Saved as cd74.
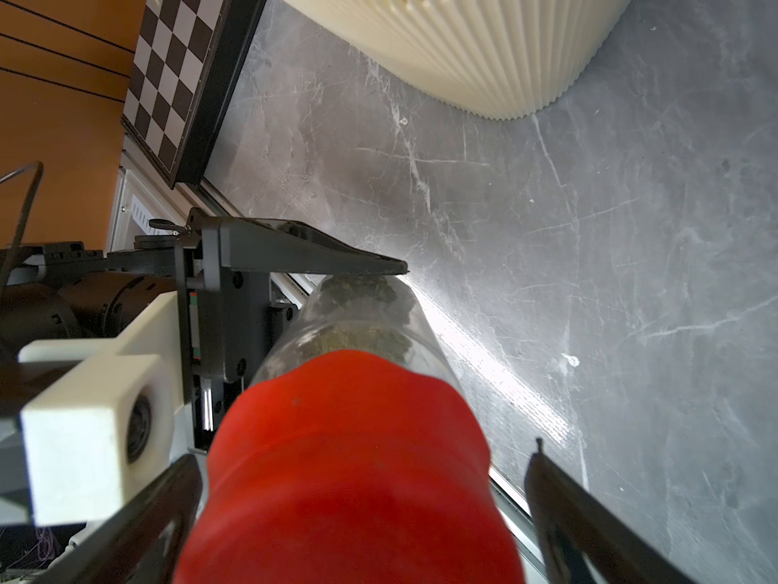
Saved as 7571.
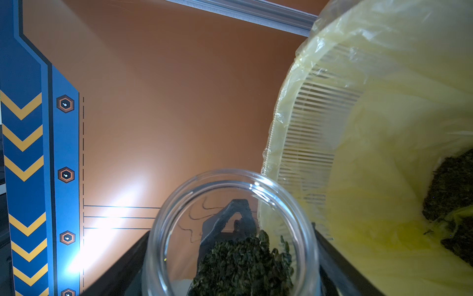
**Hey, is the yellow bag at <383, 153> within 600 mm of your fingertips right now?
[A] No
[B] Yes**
[B]

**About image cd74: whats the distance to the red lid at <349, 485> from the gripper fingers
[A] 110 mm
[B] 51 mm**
[B]

